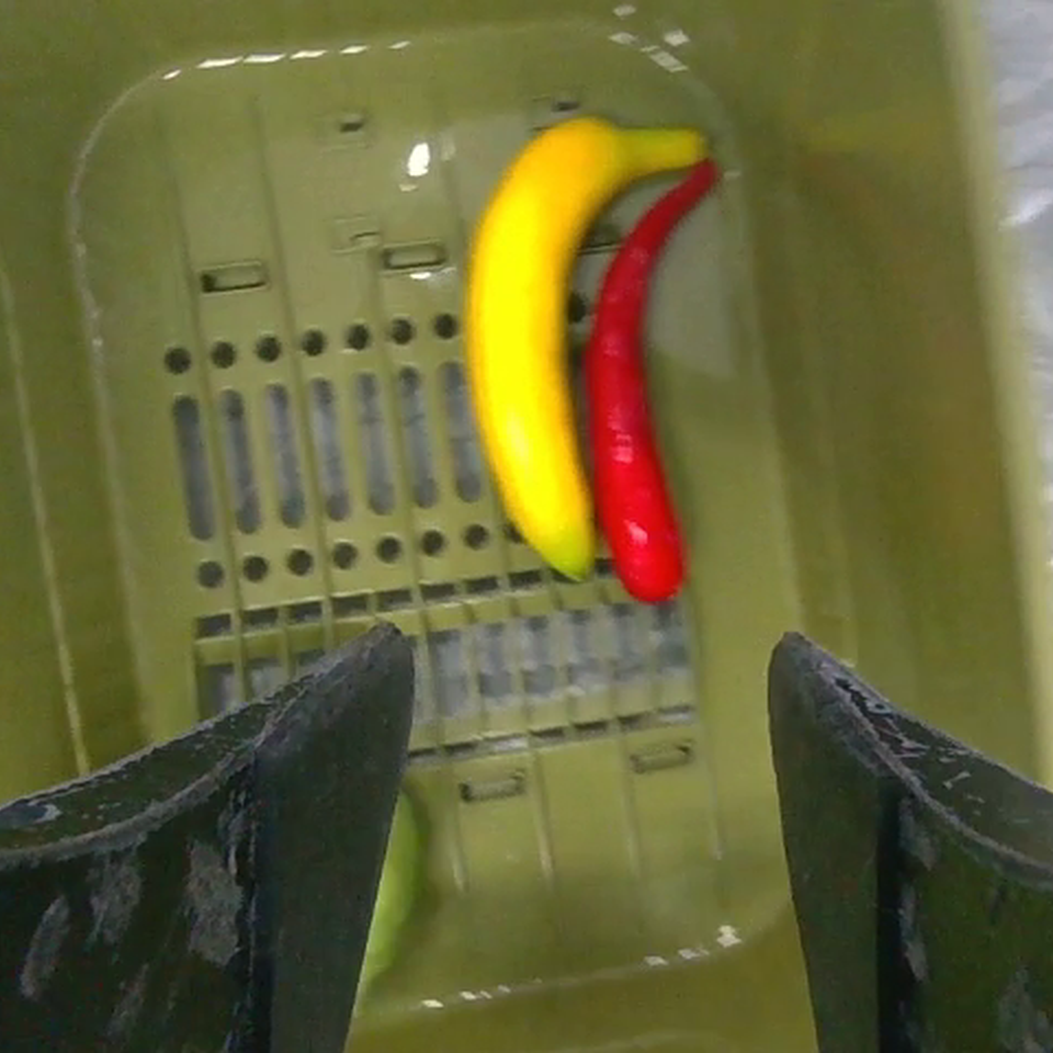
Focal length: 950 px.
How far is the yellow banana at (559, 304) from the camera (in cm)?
32.5
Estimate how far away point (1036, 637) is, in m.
0.216
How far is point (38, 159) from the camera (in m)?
0.310
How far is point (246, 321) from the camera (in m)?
0.339
